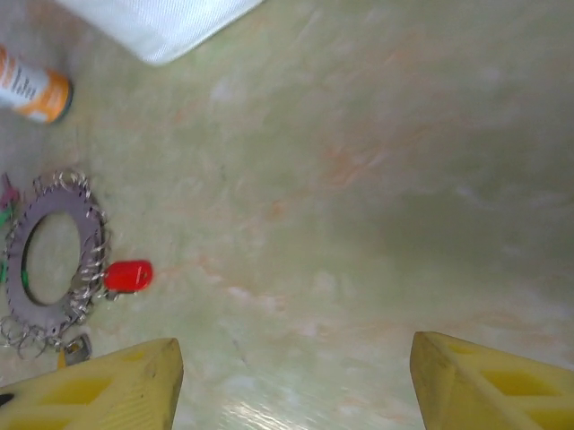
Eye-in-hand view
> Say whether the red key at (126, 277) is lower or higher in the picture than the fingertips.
higher
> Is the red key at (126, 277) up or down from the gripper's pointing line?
down
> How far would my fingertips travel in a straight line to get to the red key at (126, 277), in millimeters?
209 millimeters
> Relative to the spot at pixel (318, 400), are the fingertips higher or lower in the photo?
higher
